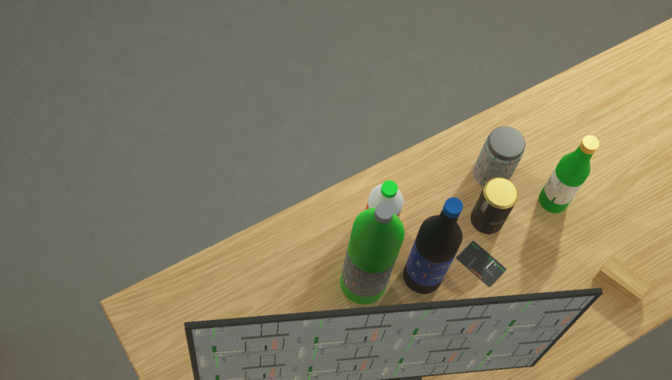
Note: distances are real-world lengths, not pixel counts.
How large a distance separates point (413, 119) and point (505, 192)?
1.18m

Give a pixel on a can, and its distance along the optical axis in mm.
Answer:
(494, 205), 1712 mm

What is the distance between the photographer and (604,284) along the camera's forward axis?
177.3cm

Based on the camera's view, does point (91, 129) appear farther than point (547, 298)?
Yes

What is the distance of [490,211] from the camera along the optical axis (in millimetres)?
1732

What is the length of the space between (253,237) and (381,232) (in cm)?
36.2

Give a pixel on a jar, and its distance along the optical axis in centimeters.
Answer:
(499, 154), 175.0 centimeters

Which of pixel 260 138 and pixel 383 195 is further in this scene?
pixel 260 138

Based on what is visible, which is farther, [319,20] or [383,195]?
[319,20]

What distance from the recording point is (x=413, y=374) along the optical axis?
5.068 ft

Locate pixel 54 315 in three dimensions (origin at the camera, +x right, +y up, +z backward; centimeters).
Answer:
(-75.9, -33.9, -249.6)

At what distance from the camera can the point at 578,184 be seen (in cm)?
174.4

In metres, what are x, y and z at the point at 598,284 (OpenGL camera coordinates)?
(0.507, -0.183, -1.786)

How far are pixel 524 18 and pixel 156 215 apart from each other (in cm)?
138.8

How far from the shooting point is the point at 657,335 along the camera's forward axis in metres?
2.62

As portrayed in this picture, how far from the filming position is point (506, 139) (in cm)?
176.6

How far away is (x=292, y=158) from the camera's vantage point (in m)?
2.78

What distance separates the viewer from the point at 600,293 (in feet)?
4.19

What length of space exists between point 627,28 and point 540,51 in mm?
333
